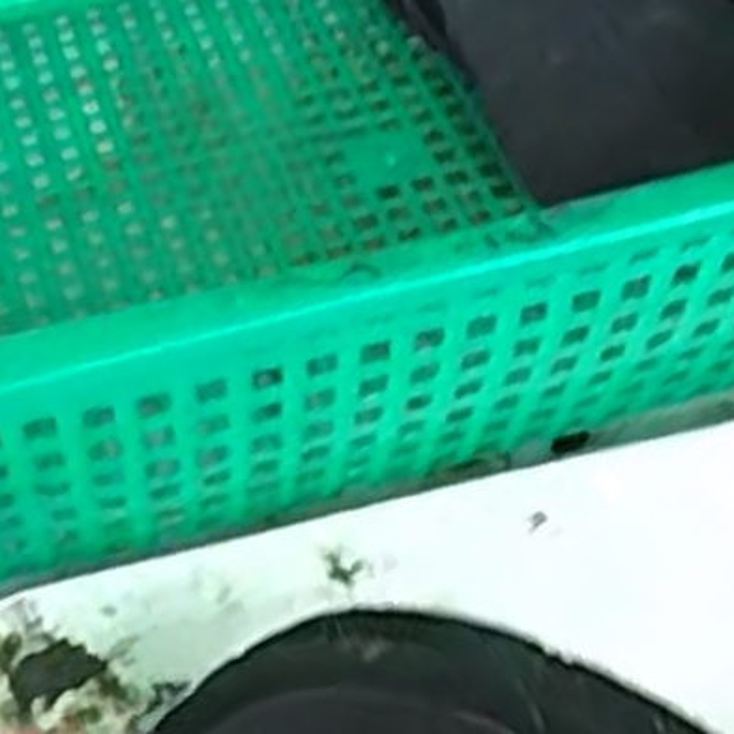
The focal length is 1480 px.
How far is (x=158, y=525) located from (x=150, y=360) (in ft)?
0.321

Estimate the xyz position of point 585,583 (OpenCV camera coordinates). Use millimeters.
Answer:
(62, 61, 429)

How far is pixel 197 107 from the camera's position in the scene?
582 millimetres

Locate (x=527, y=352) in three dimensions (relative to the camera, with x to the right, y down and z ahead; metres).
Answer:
(0.043, -0.004, 0.406)

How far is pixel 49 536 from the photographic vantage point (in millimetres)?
413

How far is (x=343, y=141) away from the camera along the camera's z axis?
0.574 m

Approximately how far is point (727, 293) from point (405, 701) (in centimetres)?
16.1

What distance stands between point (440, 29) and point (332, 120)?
0.055 meters

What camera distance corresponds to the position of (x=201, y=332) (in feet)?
1.089

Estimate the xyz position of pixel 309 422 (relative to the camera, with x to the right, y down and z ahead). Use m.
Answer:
(-0.016, 0.015, 0.400)

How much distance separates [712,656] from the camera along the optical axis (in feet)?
1.366

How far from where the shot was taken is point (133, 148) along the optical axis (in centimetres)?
56.9

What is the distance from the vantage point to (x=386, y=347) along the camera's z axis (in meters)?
0.379

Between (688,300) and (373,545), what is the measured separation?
11.3 cm

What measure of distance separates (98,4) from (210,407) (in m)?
0.306

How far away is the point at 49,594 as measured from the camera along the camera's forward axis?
1.383ft

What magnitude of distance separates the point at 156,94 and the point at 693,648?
30.8 centimetres

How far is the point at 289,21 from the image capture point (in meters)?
0.620
